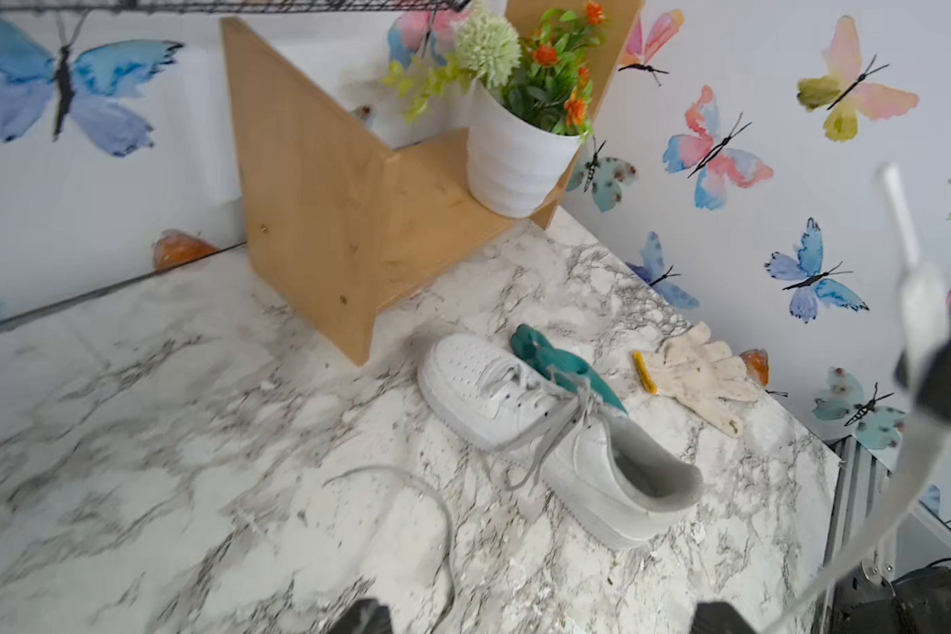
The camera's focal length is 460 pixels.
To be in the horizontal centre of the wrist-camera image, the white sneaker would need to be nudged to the left.
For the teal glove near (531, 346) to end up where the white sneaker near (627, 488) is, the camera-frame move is 0.084 metres right, 0.117 metres down and 0.129 metres back.
